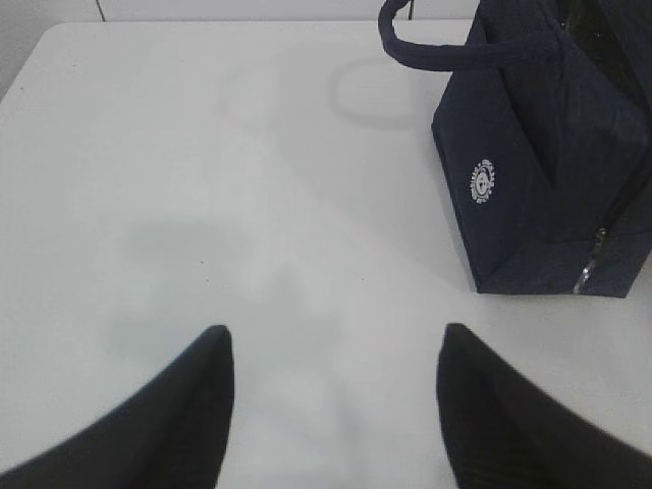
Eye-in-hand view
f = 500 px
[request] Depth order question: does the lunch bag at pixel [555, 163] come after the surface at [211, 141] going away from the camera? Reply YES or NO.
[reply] NO.
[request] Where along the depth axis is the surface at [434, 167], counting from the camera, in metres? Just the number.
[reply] 0.510
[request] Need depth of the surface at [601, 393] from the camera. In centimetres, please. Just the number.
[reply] 36.5
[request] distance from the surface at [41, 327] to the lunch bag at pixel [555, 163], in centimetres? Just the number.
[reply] 39.6
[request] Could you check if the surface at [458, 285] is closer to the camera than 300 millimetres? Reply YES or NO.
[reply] NO.
